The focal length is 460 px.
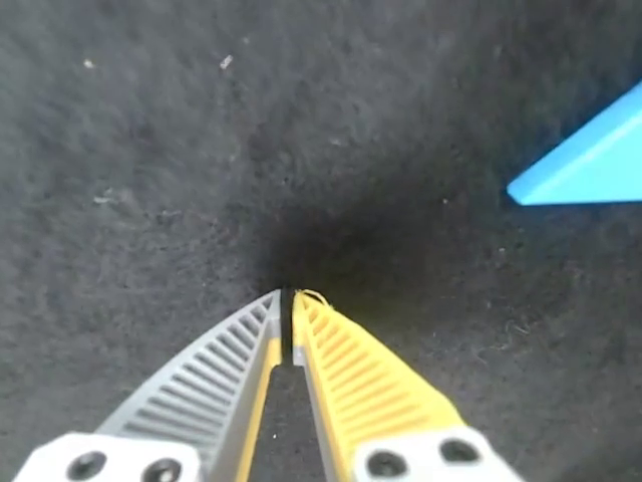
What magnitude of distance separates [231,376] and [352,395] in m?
0.025

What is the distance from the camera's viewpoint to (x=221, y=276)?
108 millimetres

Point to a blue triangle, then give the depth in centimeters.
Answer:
(593, 162), 8.7 centimeters

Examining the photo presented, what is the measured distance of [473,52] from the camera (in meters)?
0.085

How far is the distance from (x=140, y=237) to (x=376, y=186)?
5.3 cm

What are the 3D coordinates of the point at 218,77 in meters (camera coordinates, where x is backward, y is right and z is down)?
(-0.084, -0.017, -0.029)

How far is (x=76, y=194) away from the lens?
95 millimetres

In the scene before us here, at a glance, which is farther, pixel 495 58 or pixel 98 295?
pixel 98 295

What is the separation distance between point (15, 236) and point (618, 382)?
0.556 ft

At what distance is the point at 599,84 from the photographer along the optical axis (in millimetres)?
90

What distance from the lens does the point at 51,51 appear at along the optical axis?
8.0 cm

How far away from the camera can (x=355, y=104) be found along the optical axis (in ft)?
0.290

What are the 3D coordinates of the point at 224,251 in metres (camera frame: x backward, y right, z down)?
(-0.104, -0.020, 0.004)

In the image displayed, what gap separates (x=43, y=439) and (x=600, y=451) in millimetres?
183

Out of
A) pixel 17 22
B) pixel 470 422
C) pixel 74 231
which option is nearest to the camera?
pixel 17 22

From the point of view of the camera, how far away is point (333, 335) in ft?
0.345

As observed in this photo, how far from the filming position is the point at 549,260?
0.112 metres

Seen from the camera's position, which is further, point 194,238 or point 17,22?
point 194,238
